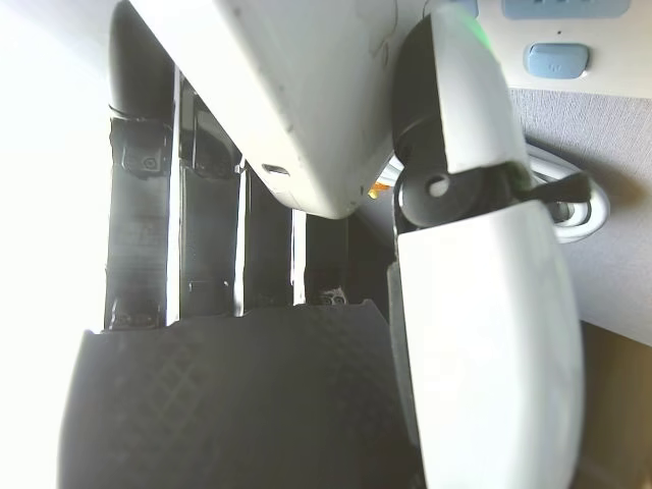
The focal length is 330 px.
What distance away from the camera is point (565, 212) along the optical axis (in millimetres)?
207

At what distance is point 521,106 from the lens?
177 millimetres

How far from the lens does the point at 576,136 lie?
7.00 inches
